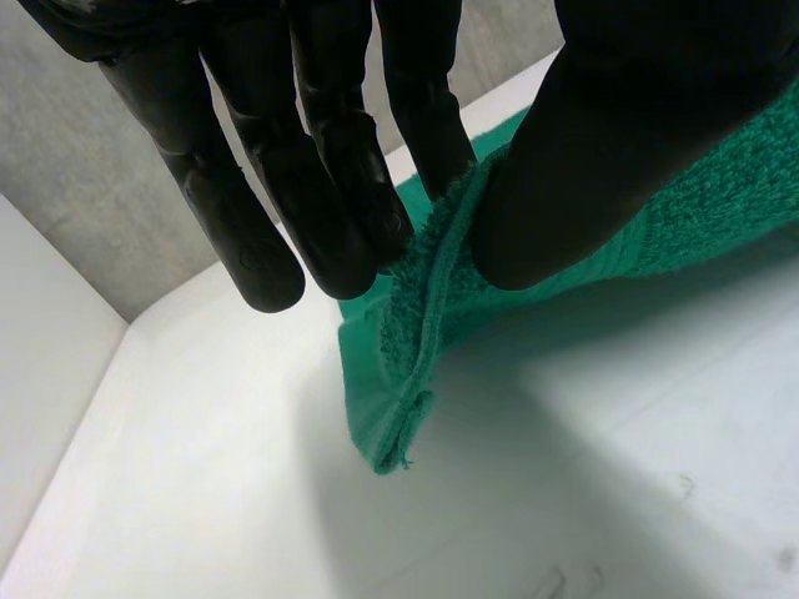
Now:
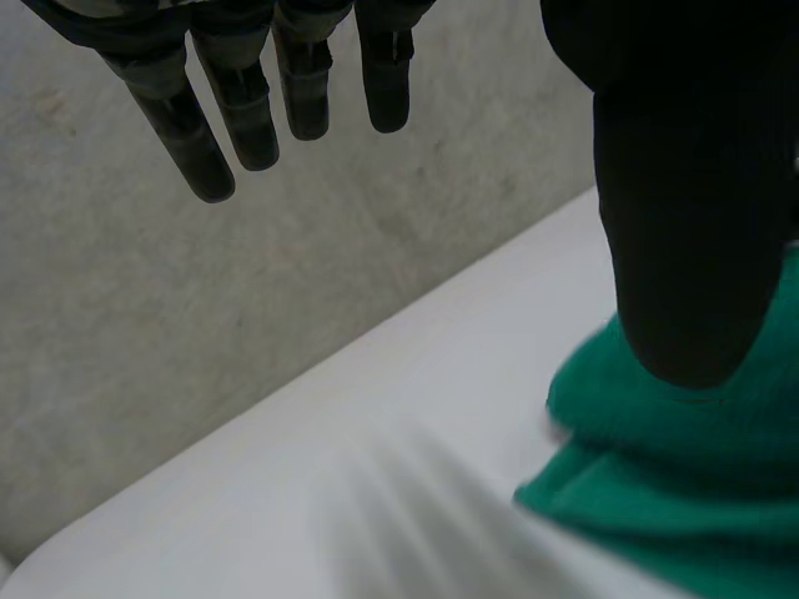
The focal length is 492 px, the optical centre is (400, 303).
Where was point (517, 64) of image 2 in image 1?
out of view
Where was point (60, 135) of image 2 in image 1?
out of view
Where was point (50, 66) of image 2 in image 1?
out of view
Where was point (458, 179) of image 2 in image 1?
out of view
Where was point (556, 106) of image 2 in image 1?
out of view
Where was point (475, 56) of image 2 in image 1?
out of view
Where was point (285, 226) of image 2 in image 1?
out of view
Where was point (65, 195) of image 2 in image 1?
out of view
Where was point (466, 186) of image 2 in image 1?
out of view
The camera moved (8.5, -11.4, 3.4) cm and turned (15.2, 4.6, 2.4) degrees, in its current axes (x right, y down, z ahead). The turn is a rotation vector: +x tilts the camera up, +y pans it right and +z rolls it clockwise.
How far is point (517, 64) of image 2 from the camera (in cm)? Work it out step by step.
Match in image 1: out of view, so can't triangulate
Depth ≈ 71.8 cm
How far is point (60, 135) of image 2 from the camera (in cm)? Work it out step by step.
Match in image 1: out of view, so can't triangulate
Depth ≈ 52.2 cm
